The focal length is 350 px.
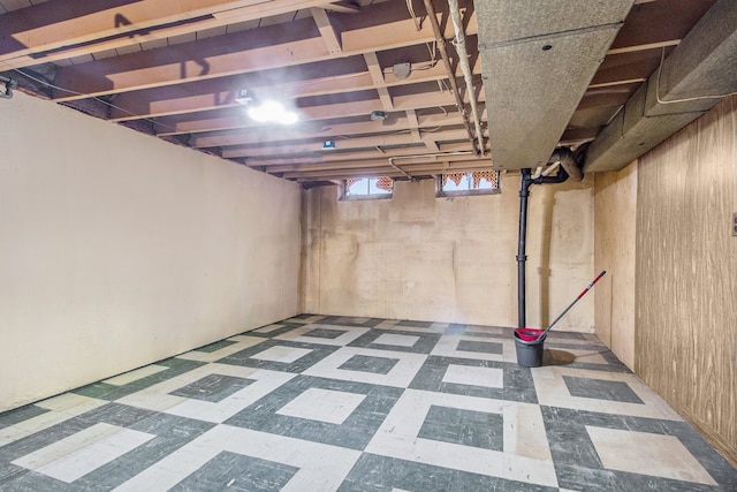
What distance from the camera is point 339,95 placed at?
3.06 metres

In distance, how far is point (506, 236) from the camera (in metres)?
5.44

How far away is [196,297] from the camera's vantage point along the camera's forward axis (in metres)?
4.23

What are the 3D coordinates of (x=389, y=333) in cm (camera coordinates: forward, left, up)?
(507, -31, -126)

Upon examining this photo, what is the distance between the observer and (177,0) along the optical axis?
1.78 meters

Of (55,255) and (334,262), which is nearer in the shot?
(55,255)

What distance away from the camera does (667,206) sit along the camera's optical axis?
9.21 ft

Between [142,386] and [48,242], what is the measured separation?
1405mm

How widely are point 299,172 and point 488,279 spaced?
11.0 ft

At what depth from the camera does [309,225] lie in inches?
256

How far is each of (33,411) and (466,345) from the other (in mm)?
4144

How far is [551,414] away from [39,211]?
4209 mm

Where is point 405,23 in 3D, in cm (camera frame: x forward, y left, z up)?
(198, -21, 125)

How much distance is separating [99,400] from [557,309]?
548 cm

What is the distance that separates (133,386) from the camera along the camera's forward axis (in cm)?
308

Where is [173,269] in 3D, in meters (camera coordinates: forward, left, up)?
(3.91, 2.16, -0.26)

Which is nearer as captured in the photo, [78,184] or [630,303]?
[78,184]

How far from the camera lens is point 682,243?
258 cm

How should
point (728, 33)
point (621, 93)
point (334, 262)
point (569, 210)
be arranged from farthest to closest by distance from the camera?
point (334, 262) > point (569, 210) > point (621, 93) > point (728, 33)

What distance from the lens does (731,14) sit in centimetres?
149

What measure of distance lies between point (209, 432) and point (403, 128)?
2947mm

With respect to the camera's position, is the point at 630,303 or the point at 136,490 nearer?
the point at 136,490

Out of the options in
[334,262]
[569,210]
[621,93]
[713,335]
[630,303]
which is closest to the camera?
[713,335]
